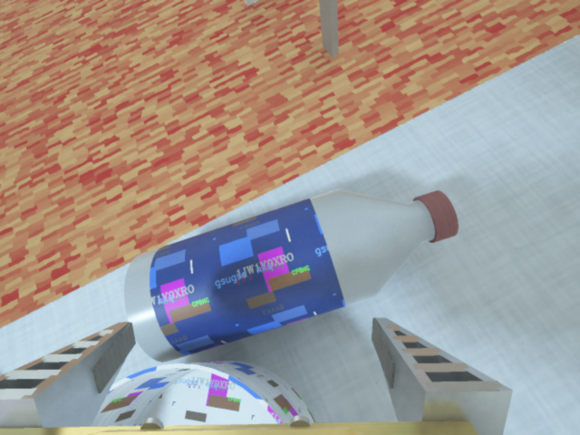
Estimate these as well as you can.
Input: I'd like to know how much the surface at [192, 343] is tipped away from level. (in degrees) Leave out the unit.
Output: 66
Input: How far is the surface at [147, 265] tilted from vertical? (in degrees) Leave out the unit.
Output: 63
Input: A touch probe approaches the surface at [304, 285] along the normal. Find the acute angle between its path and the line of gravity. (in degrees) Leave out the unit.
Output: 39
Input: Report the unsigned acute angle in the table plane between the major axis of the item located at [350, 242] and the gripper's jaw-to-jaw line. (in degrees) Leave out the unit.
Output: 15
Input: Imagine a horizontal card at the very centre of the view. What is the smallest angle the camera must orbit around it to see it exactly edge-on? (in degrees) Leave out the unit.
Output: 66
